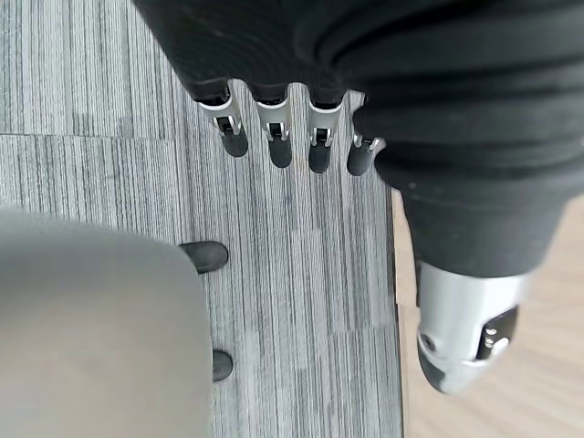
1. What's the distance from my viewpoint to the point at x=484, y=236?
0.056 metres
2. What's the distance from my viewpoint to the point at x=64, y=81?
0.527 metres
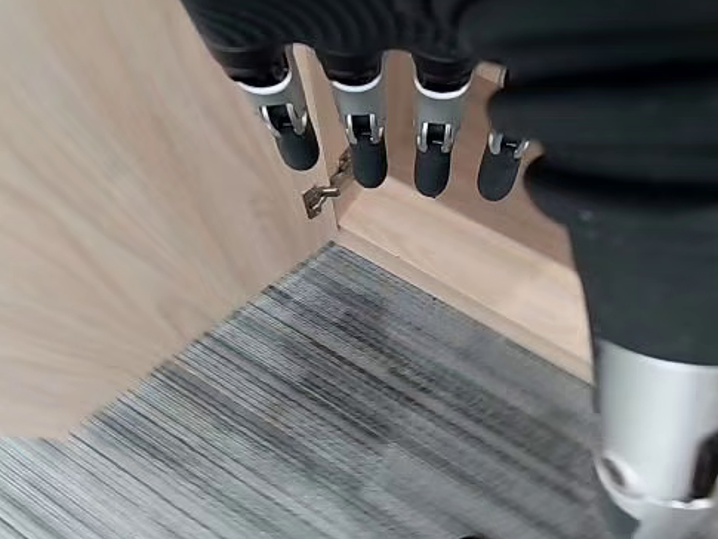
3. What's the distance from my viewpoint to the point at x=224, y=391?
0.620 metres
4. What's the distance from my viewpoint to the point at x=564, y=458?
0.560 metres
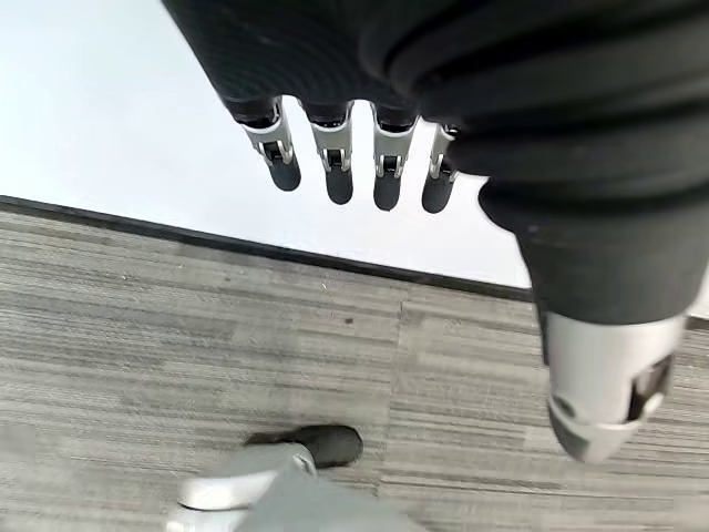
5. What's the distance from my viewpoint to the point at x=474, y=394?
0.591 metres
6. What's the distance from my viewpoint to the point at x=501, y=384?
0.602 metres
